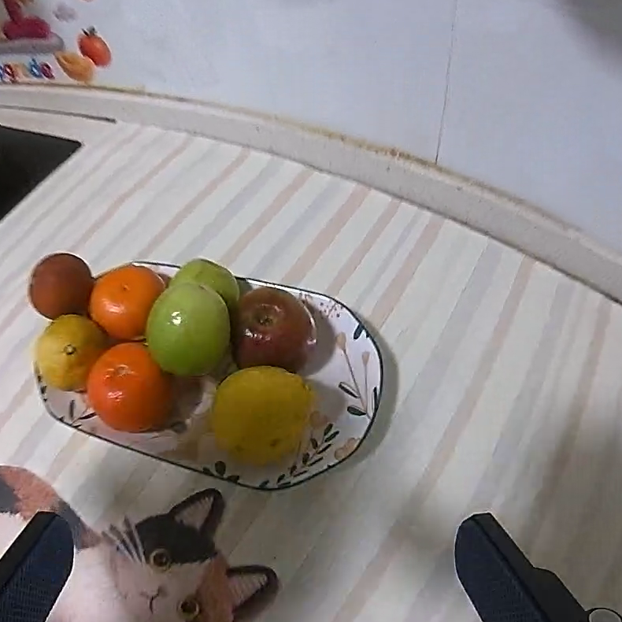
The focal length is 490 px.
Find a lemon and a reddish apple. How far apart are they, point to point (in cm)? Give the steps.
Lemon: at (263, 405), depth ≈ 28.7 cm
Reddish apple: at (275, 331), depth ≈ 31.6 cm
Offset across the image ≈ 4.7 cm
Depth offset = 31.6 - 28.7 = 2.9 cm
Total distance = √(offset across the image² + depth offset²) = √(4.7² + 2.9²) = 5.5 cm
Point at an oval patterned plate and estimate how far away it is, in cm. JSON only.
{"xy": [346, 366], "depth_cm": 35.0}
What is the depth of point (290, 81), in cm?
40.4
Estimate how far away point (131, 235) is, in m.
0.461
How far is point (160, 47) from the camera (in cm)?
44.0
